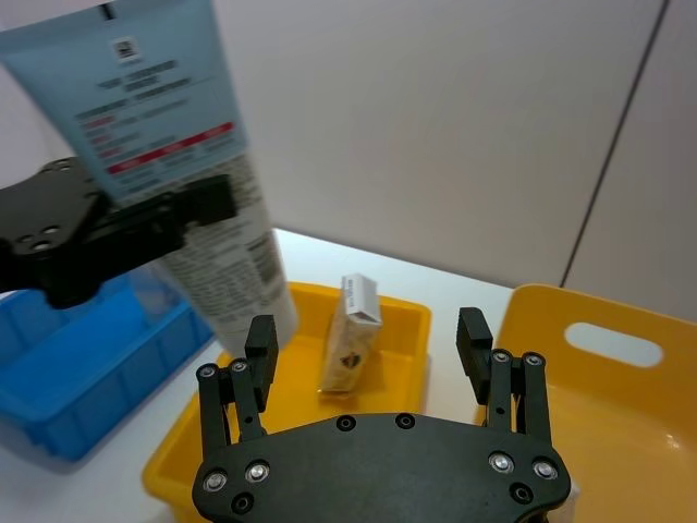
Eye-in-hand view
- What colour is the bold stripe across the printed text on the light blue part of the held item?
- Red
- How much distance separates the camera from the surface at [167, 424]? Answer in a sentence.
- Along the camera's viewing axis, the surface at [167, 424] is 40.9 cm out.
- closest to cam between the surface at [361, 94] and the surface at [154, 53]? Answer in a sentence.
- Of the two, the surface at [361, 94] and the surface at [154, 53], the one nearest the camera is the surface at [154, 53].
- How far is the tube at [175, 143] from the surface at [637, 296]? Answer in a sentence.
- The estimated distance from the surface at [637, 296] to the tube at [175, 143] is 58.5 cm.
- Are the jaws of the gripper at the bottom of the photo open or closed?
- Open
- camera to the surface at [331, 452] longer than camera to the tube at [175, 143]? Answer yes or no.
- No.
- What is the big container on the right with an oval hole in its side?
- It is an orange-yellow plastic bin with a cut-out handle.
